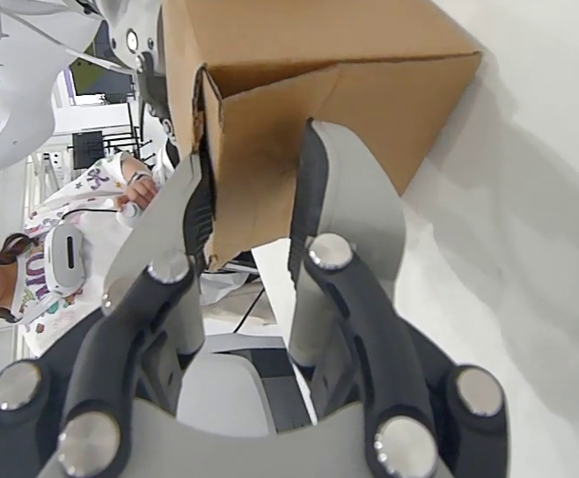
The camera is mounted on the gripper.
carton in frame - Yep
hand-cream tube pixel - Not in the image
